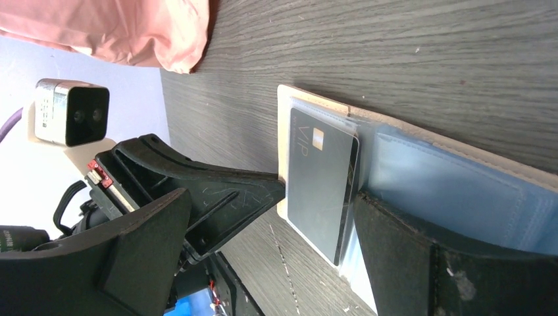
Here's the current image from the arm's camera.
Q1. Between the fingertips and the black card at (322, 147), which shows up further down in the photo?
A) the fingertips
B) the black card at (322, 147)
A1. A

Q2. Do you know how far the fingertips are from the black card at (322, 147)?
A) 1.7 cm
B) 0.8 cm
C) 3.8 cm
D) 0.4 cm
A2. C

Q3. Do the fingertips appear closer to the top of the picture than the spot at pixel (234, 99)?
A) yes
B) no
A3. B

